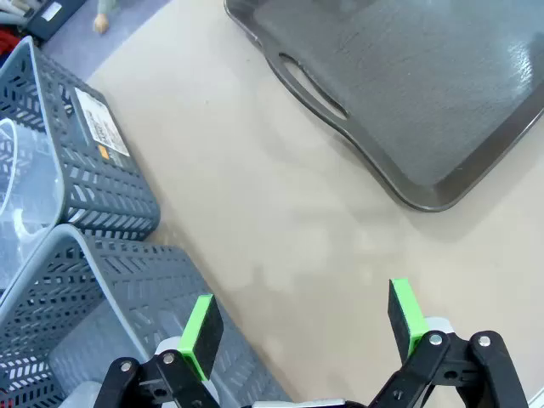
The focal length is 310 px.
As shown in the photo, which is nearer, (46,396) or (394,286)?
(394,286)

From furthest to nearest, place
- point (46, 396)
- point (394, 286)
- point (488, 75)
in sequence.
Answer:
point (46, 396), point (488, 75), point (394, 286)

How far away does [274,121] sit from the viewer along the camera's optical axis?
0.860ft

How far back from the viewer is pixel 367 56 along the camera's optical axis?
243 millimetres

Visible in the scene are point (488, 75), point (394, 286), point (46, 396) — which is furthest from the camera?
point (46, 396)

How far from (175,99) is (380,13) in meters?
0.22

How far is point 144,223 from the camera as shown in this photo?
10.09 inches

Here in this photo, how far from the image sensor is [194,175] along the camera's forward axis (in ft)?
0.91

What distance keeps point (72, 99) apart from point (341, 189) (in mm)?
255

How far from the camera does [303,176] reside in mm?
252

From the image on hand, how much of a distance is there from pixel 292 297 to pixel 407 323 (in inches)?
6.01

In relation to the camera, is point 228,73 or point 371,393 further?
point 228,73

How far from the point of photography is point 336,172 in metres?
0.25

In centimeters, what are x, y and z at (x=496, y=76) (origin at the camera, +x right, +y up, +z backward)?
(20.5, 12.2, -21.3)

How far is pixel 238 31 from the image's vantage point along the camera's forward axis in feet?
0.92

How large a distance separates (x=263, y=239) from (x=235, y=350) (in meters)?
0.09

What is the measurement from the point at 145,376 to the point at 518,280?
10.90 inches

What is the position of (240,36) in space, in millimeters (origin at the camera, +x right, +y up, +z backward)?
(-34, 176, -280)

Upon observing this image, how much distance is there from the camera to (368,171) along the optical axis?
0.24 metres

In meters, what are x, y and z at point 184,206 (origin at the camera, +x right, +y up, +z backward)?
(-0.082, 0.003, -0.275)

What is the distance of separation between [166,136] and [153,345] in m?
0.21

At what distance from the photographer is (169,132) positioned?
0.29 m

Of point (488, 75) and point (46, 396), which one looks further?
point (46, 396)
